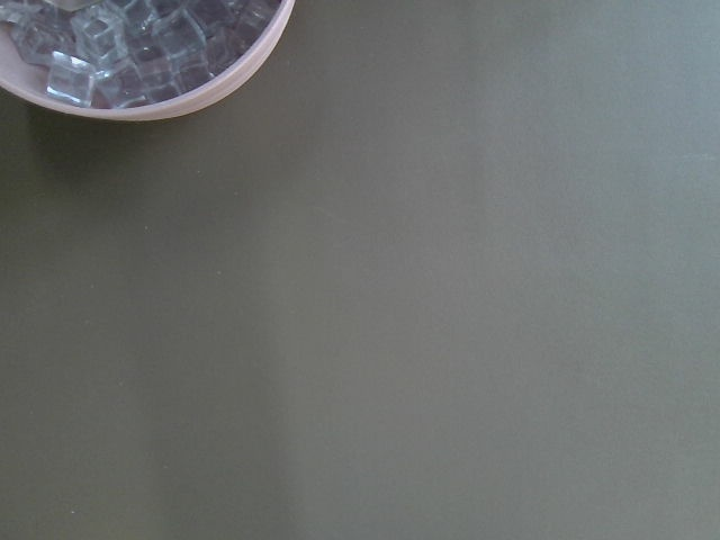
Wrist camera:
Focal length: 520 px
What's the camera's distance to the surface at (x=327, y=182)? Around 0.356 m
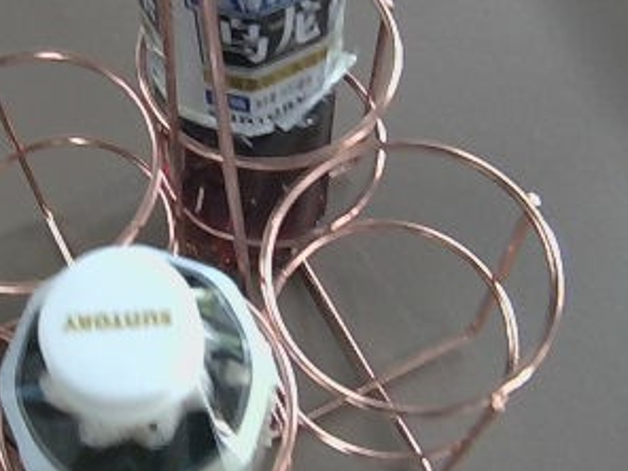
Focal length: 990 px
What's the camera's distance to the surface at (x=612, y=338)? Around 0.416 m
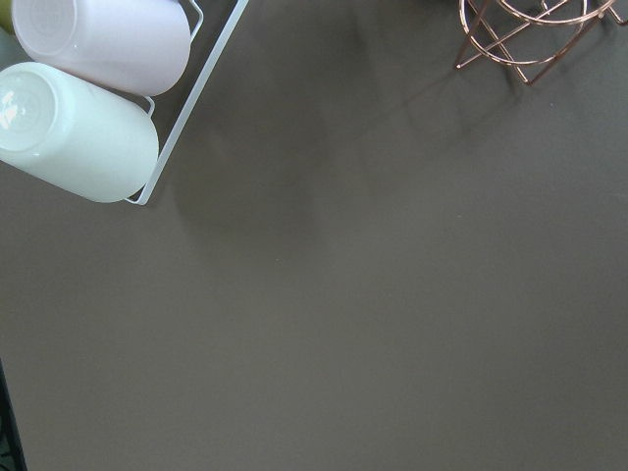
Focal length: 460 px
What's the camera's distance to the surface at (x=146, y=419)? Around 0.401 m
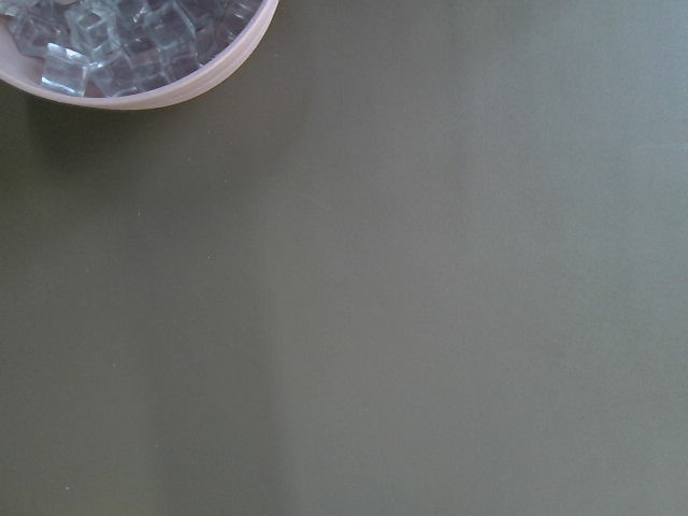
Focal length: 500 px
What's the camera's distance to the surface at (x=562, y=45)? Around 0.350 m
